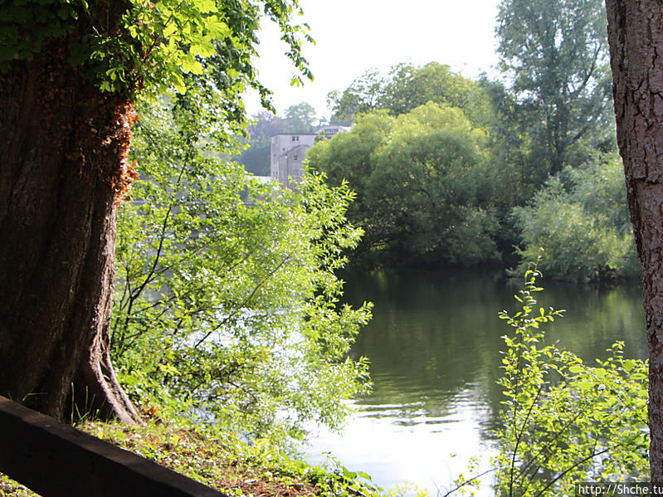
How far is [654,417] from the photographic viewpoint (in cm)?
233

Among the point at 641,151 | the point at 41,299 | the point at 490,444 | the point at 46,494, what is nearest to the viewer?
the point at 46,494

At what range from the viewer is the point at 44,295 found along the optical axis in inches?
174

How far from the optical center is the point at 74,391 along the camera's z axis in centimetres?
478

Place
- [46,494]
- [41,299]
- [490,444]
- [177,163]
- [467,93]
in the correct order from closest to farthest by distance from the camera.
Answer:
[46,494] < [41,299] < [177,163] < [490,444] < [467,93]

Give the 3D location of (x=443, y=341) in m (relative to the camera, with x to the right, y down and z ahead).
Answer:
(3.24, 2.69, 18.65)

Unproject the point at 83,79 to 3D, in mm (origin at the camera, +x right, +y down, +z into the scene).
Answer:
(-1713, -1169, 4480)

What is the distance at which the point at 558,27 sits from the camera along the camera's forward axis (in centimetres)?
3662

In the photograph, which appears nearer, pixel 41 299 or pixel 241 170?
pixel 41 299

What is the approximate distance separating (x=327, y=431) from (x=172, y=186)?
4.79 m

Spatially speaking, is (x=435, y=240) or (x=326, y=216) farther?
(x=435, y=240)

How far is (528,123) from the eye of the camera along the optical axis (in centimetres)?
3736

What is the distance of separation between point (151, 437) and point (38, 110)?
8.06 ft

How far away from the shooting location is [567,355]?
567 cm

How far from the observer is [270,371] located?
821 centimetres

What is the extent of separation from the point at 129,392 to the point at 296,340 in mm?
3419

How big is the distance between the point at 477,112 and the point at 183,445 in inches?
1934

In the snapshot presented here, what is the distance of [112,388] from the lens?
5054mm

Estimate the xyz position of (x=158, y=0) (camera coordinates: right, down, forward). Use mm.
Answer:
(-1183, -1701, 4441)

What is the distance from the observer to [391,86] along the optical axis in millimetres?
60683

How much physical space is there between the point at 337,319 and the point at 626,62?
6.82m

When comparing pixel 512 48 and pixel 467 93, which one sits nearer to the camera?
pixel 512 48

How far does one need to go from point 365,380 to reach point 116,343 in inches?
317
